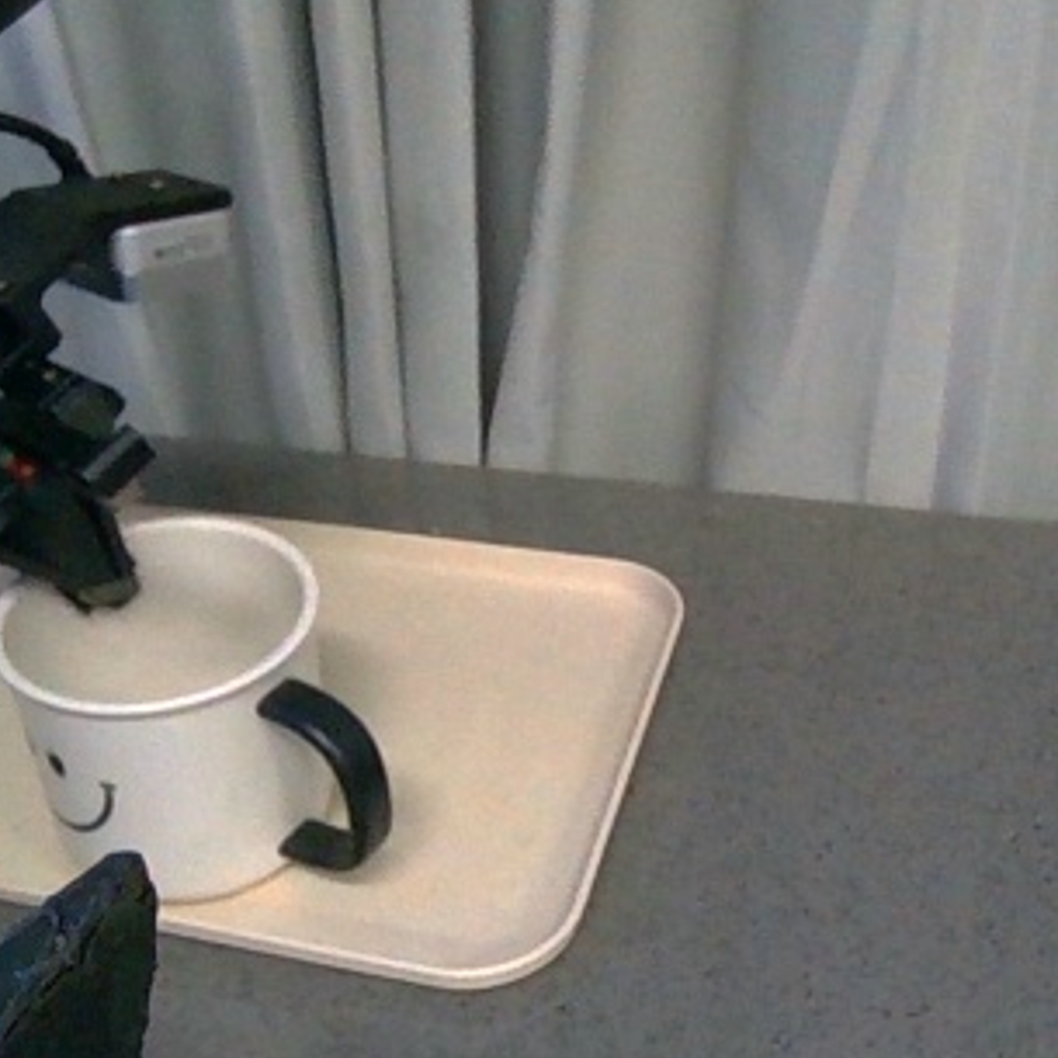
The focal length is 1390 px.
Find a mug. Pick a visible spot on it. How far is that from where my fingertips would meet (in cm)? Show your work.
Where the fingertips would meet: pixel (723, 903), depth ≈ 10.0 cm
Mug: pixel (185, 740), depth ≈ 38.4 cm
Ahead = object depth - fingertip depth = 38.4 - 10.0 = 28.4 cm
Right of the fingertips ≈ -12.7 cm
Down from the fingertips ≈ 1.9 cm
Distance = sqrt(ahead^2 + right^2 + down^2) = sqrt(28.4^2 + (-12.7)^2 + 1.9^2) = 31.2 cm
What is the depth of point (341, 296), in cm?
63.7
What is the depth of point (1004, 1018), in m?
0.390
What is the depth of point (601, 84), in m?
0.563
